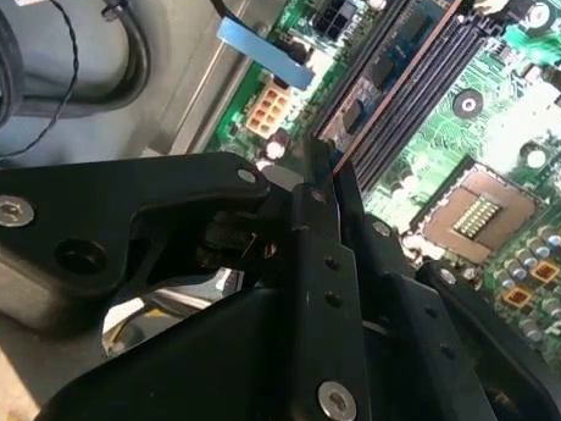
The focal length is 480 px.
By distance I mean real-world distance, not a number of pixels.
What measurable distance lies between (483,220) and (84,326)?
0.183 meters

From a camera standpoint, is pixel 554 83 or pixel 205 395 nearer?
pixel 205 395

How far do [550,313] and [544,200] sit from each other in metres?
0.066

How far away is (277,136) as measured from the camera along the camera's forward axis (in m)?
0.184

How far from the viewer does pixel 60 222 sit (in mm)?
74

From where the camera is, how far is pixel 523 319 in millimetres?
242

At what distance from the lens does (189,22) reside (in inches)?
7.24

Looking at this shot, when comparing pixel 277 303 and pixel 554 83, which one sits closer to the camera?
pixel 277 303

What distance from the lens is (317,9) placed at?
165 millimetres

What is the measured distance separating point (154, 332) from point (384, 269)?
0.633ft

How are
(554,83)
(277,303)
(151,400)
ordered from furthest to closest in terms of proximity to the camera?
(554,83) > (277,303) > (151,400)

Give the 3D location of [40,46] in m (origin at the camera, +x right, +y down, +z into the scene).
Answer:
(-0.095, -0.065, 0.190)

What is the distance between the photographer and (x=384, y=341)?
0.088 metres

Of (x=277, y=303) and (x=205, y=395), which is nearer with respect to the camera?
(x=205, y=395)

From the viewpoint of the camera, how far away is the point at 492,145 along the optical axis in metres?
0.191

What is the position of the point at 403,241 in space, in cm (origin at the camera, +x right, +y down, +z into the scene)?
(5.5, 1.4, 21.7)

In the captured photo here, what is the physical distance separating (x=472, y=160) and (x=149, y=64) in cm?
13.7

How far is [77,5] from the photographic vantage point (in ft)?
0.589

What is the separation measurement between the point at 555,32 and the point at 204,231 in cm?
14.8

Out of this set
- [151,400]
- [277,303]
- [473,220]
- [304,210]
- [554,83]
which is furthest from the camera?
[473,220]

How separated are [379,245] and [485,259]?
128 millimetres

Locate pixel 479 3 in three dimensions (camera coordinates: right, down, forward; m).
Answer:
(0.065, -0.067, 0.149)

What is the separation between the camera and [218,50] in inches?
7.39
